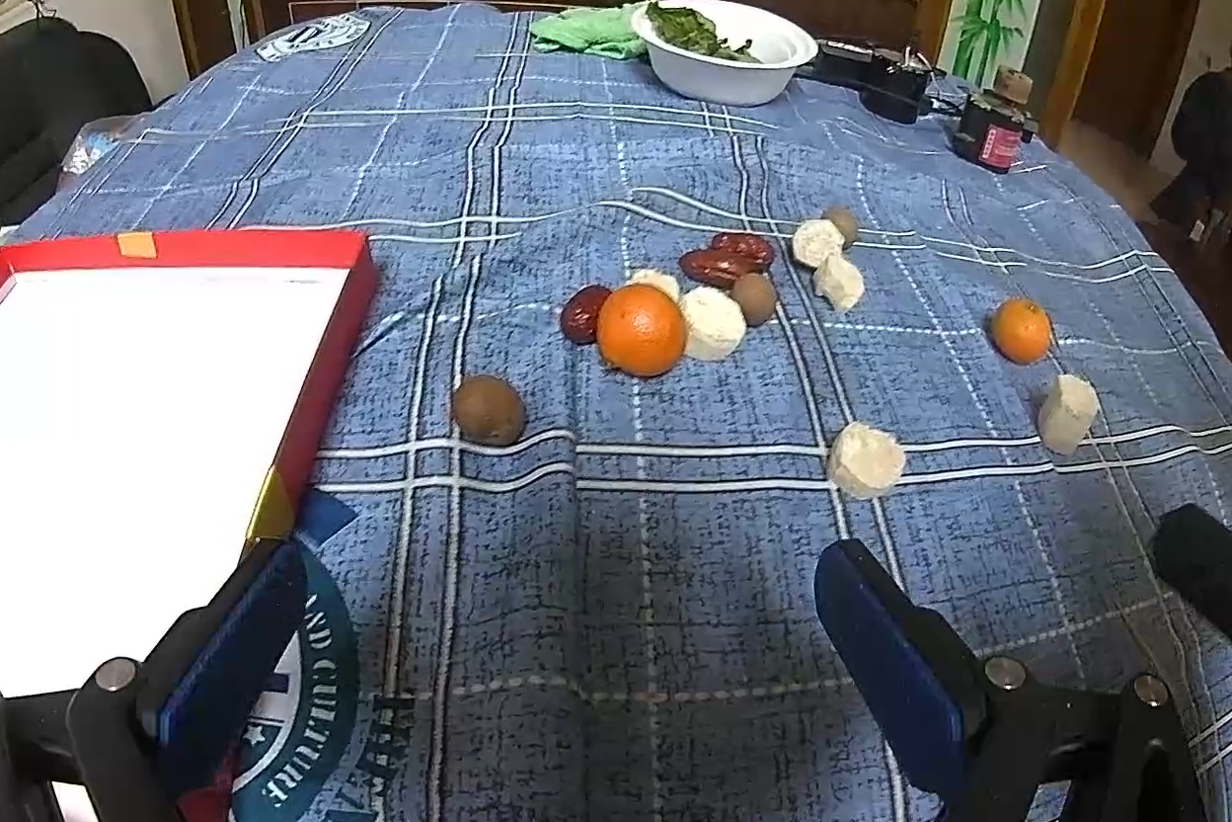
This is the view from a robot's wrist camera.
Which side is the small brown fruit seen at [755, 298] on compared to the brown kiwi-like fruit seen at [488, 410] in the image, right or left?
right
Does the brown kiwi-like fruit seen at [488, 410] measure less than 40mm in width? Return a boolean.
true
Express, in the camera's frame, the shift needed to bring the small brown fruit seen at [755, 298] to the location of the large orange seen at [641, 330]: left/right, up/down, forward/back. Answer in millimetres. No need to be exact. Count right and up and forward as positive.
(-52, -15, -29)
